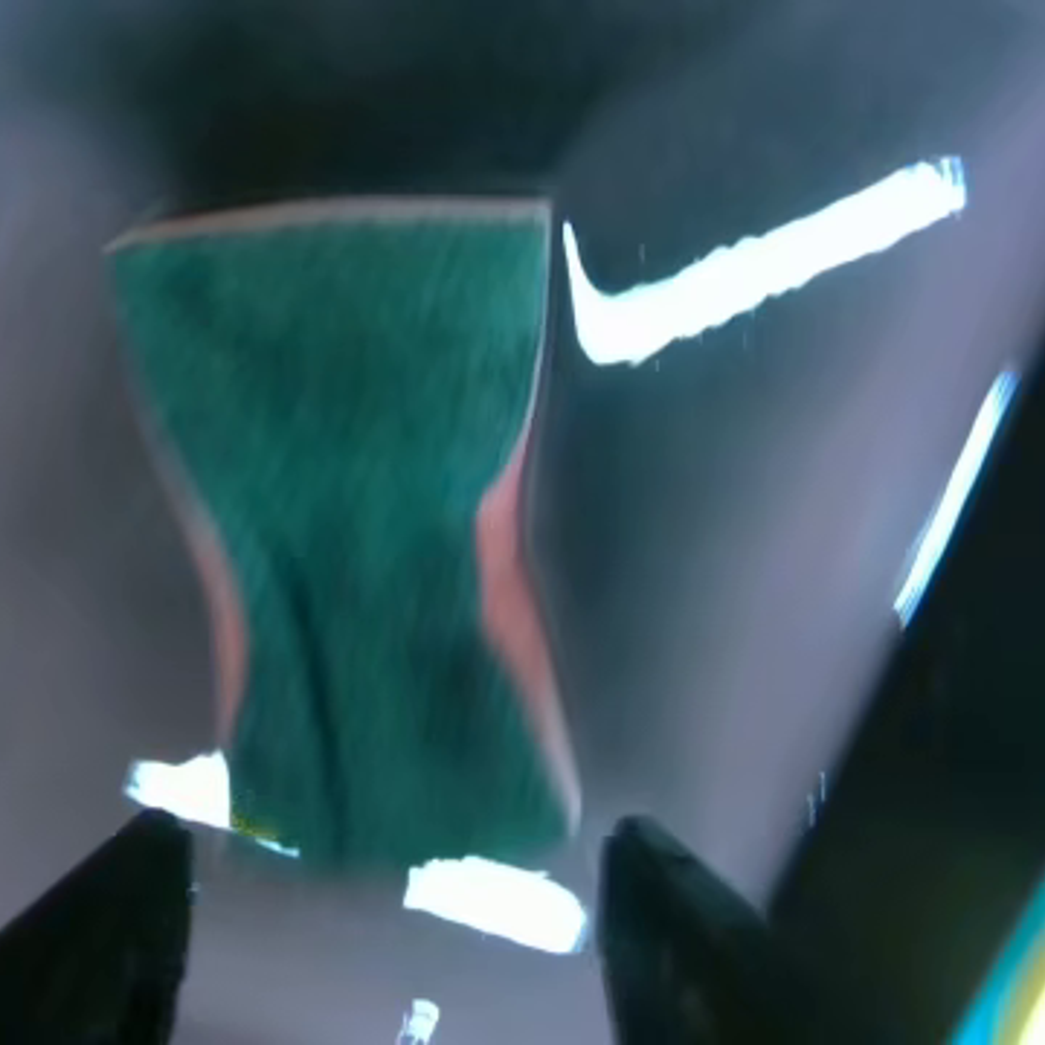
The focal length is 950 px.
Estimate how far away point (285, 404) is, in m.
0.118
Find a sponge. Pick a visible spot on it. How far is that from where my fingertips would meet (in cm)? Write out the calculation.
Where the fingertips would meet: pixel (390, 859), depth ≈ 9.5 cm
Sponge: pixel (332, 320), depth ≈ 11.4 cm
Ahead = object depth − fingertip depth = 11.4 − 9.5 = 1.9 cm
Right of the fingertips ≈ -0.7 cm
Down from the fingertips ≈ -5.8 cm
Total distance = √(ahead² + right² + down²) = √(1.9² + (-0.7)² + (-5.8)²) = 6.1 cm
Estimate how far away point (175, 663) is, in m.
0.160
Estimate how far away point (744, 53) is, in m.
0.128
